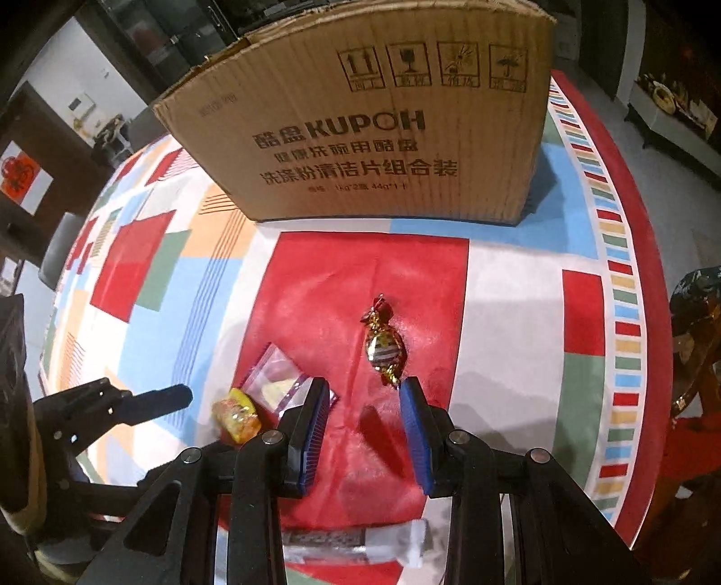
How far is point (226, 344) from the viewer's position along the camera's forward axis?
0.210 m

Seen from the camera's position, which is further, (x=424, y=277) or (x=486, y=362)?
(x=424, y=277)

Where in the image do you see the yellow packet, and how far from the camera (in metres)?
(236, 415), 0.167 metres

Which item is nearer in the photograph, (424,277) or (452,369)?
(452,369)

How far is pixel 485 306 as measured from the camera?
0.168 m

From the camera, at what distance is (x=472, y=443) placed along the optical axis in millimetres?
76

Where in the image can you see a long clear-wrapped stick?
(352, 539)

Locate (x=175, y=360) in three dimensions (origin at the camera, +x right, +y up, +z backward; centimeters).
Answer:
(-18.3, -4.9, -22.2)

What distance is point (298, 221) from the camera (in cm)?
23.4

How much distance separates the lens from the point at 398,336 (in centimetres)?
16.9

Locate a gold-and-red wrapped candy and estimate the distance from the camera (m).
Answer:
(383, 346), 0.159 m

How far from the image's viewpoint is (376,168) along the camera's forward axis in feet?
0.508

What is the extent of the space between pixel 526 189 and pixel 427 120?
0.076 meters

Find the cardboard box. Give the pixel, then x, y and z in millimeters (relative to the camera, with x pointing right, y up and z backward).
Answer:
(361,135), at (-2, 96, -131)

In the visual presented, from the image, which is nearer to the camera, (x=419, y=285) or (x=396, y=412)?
(x=396, y=412)

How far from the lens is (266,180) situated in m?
0.181

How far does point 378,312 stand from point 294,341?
65 mm

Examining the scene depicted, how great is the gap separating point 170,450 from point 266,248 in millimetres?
217

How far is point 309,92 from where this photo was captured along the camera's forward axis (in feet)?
0.346

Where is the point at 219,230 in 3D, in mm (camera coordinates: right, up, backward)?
(-158, 87, -264)

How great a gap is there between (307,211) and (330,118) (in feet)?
0.327
